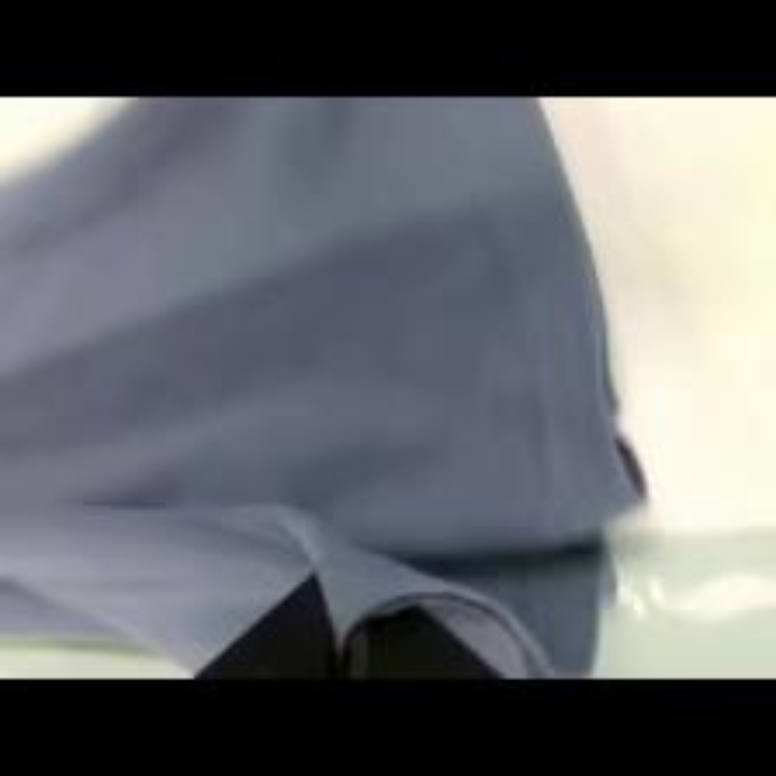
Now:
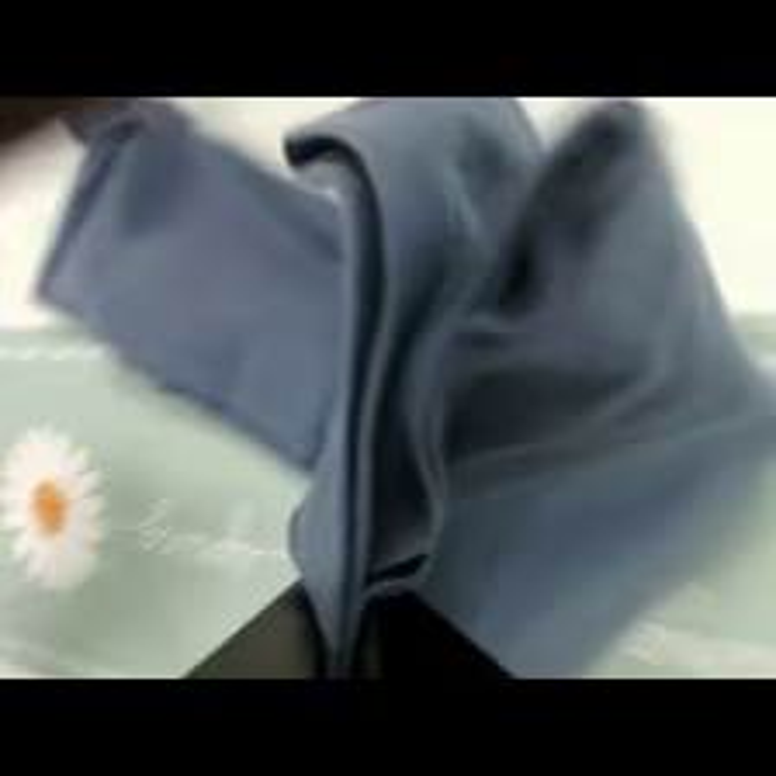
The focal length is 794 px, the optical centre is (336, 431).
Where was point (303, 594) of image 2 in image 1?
on the gripper
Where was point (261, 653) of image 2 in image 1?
on the gripper
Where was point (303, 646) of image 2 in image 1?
on the gripper
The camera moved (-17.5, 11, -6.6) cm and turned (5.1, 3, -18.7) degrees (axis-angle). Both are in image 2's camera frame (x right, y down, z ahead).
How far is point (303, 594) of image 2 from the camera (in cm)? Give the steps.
In image 1: it moves with the camera, so can't triangulate
Depth by eye ≈ 17.2 cm
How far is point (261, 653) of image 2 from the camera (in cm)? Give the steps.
In image 1: it moves with the camera, so can't triangulate
Depth by eye ≈ 14.0 cm
